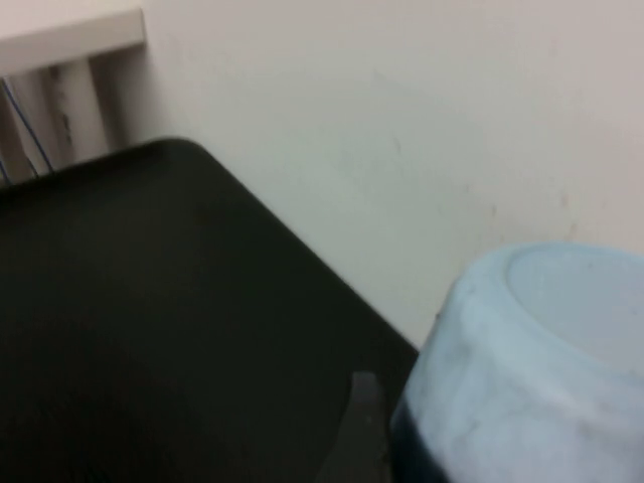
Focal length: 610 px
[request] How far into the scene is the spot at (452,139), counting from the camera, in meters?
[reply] Roughly 0.293 meters from the viewpoint.
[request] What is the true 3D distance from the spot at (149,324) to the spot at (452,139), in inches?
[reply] I'd say 8.1 inches.
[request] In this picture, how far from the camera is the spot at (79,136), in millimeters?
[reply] Estimated at 603 millimeters.
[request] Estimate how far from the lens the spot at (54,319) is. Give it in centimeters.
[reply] Roughly 36.7 centimeters from the viewpoint.
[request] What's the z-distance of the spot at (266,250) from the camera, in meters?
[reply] The spot at (266,250) sits about 0.423 meters away.
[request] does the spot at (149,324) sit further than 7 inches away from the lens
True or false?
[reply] True.
